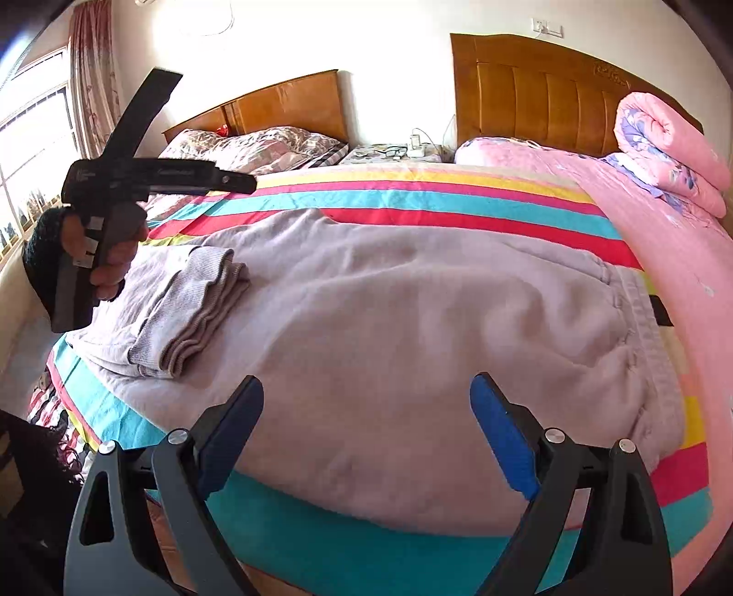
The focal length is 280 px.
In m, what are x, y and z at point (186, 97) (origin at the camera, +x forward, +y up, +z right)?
(1.314, 1.503, -1.328)

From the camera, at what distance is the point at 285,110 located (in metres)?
1.333

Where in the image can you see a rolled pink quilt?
[669, 151]

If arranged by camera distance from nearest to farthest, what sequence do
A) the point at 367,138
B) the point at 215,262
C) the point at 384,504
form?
the point at 384,504 → the point at 215,262 → the point at 367,138

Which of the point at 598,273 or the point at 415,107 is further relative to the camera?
the point at 415,107

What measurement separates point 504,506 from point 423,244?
0.228m

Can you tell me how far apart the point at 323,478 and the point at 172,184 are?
200mm

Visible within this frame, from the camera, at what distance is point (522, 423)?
7.6 cm

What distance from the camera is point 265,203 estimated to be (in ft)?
1.422

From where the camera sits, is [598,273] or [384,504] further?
[598,273]

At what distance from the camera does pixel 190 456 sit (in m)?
0.062

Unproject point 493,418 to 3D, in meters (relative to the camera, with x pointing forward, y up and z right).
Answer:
(0.090, -0.041, 0.045)

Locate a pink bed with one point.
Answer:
[664,239]

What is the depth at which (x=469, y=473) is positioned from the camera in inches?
4.67

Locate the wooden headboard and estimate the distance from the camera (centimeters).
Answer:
(541, 91), 85.7 centimeters

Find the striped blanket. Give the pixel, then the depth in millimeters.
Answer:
(412, 201), 364 millimeters

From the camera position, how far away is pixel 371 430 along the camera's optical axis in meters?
0.149

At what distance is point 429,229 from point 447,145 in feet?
4.522

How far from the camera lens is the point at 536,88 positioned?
0.859 m

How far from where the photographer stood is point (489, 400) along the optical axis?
95 millimetres

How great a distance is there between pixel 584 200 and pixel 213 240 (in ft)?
1.872
